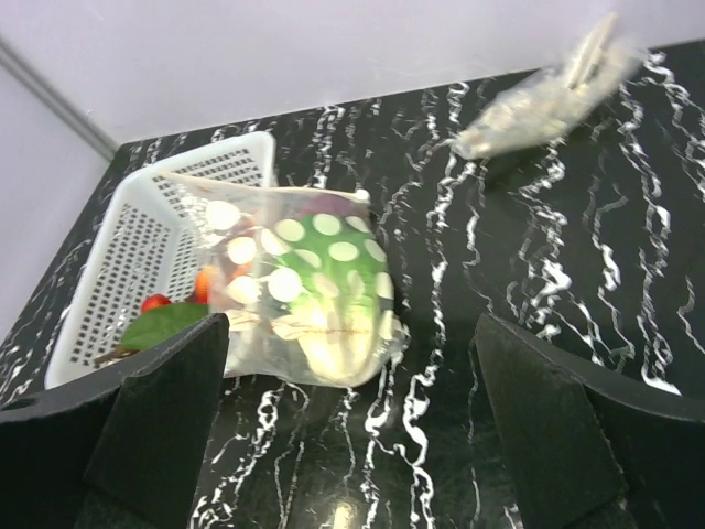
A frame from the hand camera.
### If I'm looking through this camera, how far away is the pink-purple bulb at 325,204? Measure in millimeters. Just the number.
475

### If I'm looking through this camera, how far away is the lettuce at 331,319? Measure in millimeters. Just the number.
388

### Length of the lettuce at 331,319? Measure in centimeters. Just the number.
16.9

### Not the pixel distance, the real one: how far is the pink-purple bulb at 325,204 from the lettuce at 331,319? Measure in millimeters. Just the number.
145

